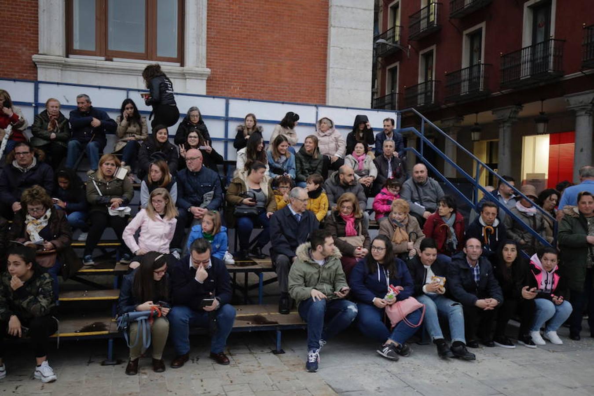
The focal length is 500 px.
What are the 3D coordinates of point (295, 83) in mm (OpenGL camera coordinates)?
(-27, 2787, -12234)

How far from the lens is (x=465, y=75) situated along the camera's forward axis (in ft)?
77.2

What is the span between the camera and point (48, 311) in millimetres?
5035

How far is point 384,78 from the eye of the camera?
32.2 meters

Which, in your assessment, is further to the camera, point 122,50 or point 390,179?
point 122,50

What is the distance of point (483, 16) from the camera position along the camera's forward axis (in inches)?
893

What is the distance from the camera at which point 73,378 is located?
16.5ft

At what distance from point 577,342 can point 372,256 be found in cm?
316

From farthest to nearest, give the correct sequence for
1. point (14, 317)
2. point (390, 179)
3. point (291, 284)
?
1. point (390, 179)
2. point (291, 284)
3. point (14, 317)

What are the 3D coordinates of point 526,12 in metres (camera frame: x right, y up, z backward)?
(9.14, 7.38, -20.02)

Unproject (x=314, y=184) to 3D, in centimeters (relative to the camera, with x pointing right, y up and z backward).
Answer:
(26, 20, -742)

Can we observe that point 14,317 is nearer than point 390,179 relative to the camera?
Yes

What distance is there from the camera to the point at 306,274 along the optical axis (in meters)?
5.97

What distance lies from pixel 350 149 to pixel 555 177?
45.7 ft

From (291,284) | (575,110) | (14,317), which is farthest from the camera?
(575,110)

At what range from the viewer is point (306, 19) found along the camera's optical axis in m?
12.2

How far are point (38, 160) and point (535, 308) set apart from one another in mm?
7106

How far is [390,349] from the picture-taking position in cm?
588

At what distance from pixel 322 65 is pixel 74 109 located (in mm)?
6010

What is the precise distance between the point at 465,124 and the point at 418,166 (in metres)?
19.6

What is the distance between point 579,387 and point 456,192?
4.17 metres

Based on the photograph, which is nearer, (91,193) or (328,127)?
(91,193)

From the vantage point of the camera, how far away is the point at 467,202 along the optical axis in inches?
334
